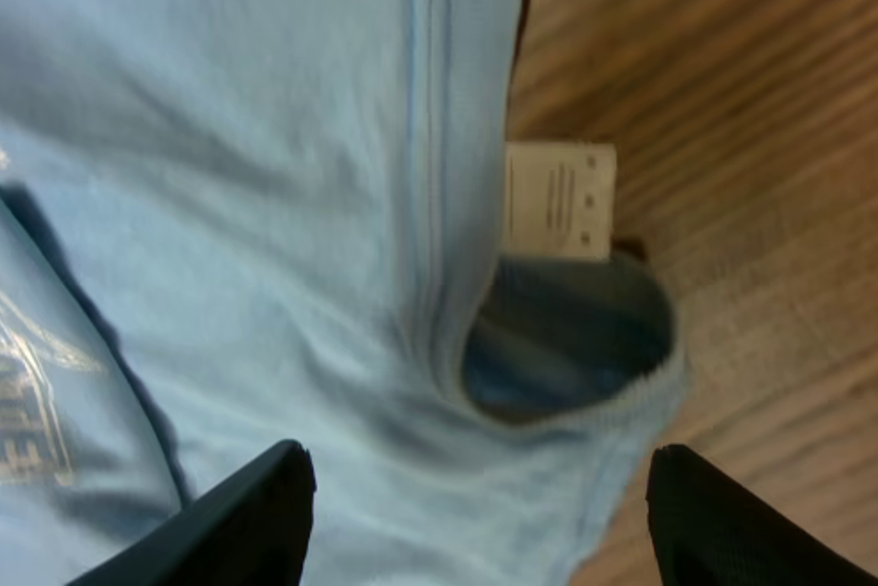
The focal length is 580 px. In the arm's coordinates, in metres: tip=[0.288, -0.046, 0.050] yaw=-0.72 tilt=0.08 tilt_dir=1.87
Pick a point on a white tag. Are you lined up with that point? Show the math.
White tag: at (559, 198)
Where the gripper would land: (495, 310)
Gap right in the image: about 0.015 m
Gap up in the image: about 0.030 m
Image right, in the arm's axes = (cos(yaw), sin(yaw)) = (cos(-0.72), sin(-0.72)) = (0.752, -0.659)
Image up, in the arm's axes = (-sin(yaw), cos(yaw)) = (0.659, 0.752)
Move = gap right * image right + gap up * image up = 0.015 * (0.752, -0.659) + 0.030 * (0.659, 0.752) = (0.031, 0.013) m
New position = tip + move = (0.288, -0.046) + (0.031, 0.013) = (0.319, -0.033) m
Distance to move = sqrt(0.031^2 + 0.013^2) = 0.034 m
Lined up (within 0.02 m)? 0.034 >= 0.02, so no
